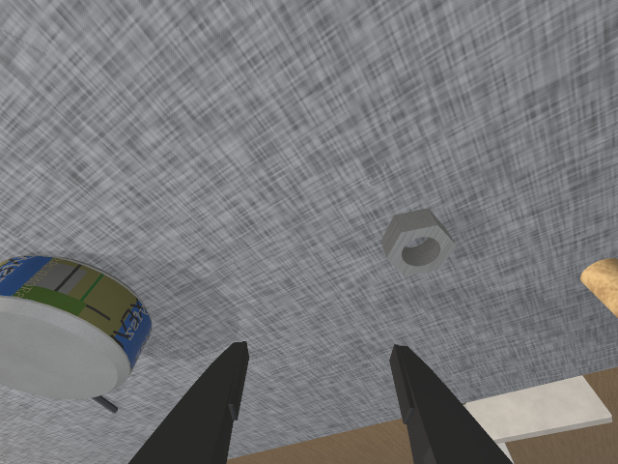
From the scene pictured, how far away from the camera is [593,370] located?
20.7 cm

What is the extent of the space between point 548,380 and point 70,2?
32.8 centimetres

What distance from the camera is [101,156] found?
0.395ft

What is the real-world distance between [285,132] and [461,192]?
7.8cm

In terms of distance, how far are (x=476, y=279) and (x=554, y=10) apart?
115 mm

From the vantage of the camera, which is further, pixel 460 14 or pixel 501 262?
pixel 501 262

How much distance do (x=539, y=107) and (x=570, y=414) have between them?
1566 millimetres

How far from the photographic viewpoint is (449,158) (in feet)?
0.389

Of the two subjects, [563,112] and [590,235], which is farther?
[590,235]

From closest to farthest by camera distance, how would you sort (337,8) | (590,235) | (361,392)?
(337,8) < (590,235) < (361,392)

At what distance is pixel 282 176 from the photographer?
12.4 centimetres

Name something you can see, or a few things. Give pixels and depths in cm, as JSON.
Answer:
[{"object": "nut", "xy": [422, 252], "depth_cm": 14.0}, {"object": "can", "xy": [68, 328], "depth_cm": 13.1}]

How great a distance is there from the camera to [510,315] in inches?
6.86

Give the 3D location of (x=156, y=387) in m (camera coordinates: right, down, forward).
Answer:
(-0.117, 0.120, 0.230)

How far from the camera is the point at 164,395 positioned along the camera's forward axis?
0.781 feet

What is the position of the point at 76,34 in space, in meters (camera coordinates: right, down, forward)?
(-0.075, -0.064, 0.096)

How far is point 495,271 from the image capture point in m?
0.154

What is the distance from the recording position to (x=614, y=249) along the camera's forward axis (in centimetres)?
14.5
